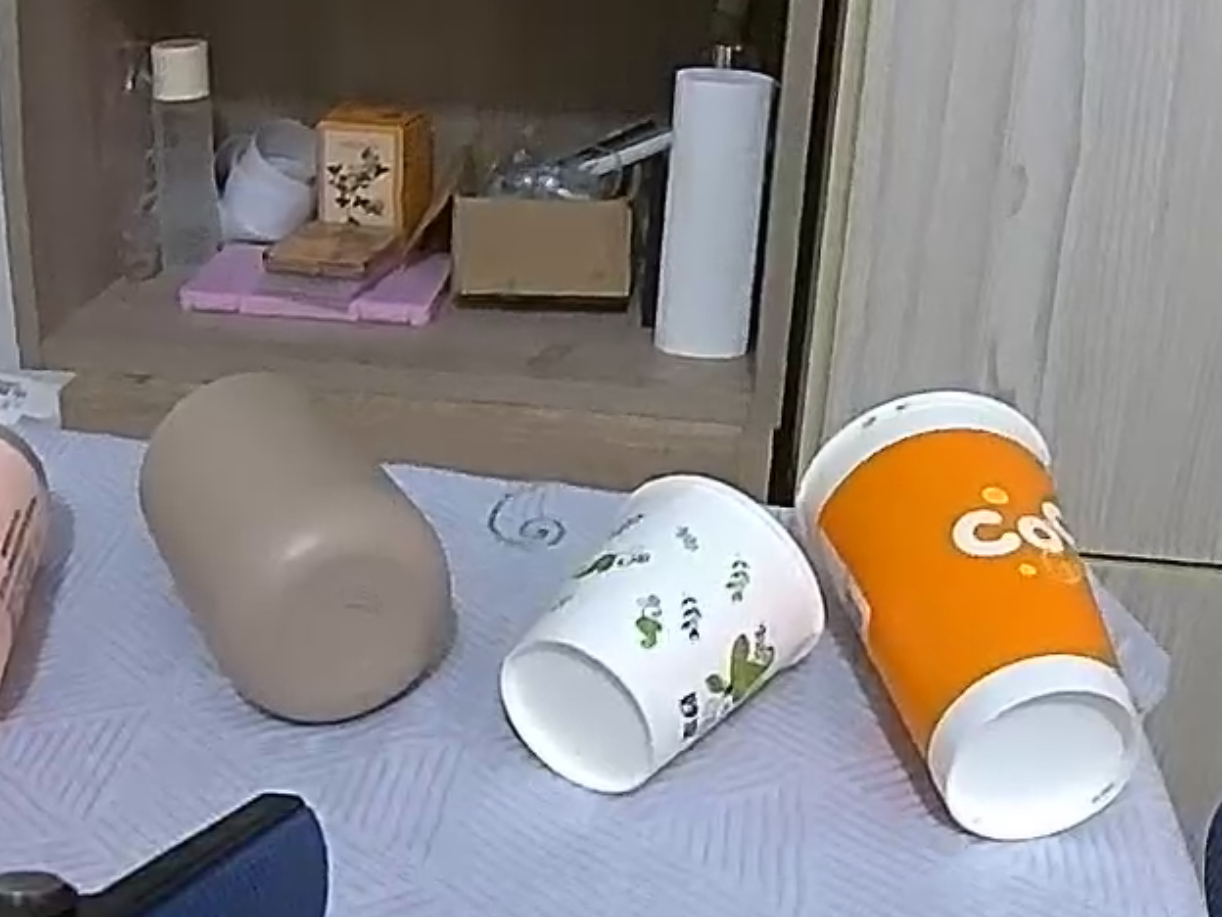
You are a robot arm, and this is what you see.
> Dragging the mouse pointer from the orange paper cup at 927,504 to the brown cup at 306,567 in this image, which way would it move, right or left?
left
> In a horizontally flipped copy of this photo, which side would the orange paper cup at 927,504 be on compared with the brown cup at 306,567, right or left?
left
